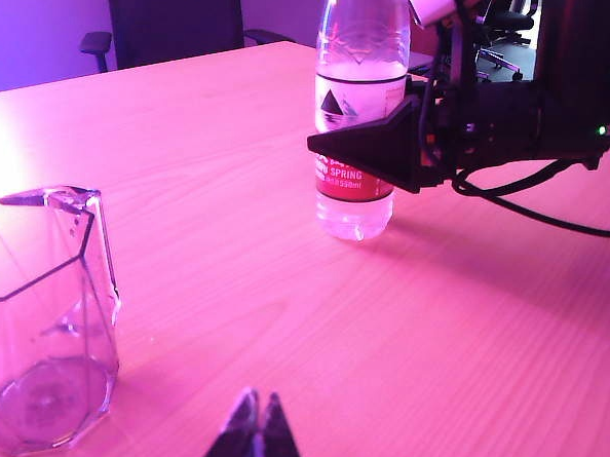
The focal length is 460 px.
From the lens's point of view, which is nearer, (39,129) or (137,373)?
(137,373)

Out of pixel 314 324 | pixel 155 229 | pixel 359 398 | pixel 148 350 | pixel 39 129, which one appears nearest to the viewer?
pixel 359 398

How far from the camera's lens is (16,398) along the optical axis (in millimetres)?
204

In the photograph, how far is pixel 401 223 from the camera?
0.41 metres

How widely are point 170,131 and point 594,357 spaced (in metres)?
0.47

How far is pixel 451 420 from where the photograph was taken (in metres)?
0.25

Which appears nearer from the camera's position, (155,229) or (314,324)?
(314,324)

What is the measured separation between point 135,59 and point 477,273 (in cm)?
161.6

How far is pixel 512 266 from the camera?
0.36 metres

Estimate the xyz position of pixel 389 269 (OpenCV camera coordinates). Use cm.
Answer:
(6.5, 3.1, 35.5)

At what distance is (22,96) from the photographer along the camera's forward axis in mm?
639

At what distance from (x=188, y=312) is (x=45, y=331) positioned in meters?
0.12

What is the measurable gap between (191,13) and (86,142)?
1314 mm

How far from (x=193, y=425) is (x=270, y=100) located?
51.3 cm

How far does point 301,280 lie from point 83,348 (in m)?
0.16

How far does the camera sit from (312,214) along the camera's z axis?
0.42 m

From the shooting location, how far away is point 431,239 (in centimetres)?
39.1

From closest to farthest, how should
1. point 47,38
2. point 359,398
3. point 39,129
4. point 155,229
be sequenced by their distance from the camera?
1. point 359,398
2. point 155,229
3. point 39,129
4. point 47,38

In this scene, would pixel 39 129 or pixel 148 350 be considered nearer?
pixel 148 350

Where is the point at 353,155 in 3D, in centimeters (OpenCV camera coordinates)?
(3.4, -5.1, 32.7)

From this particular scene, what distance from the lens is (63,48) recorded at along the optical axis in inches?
66.54

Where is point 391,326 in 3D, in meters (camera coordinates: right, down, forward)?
(0.057, 0.064, 0.306)

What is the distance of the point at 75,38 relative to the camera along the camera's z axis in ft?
5.58
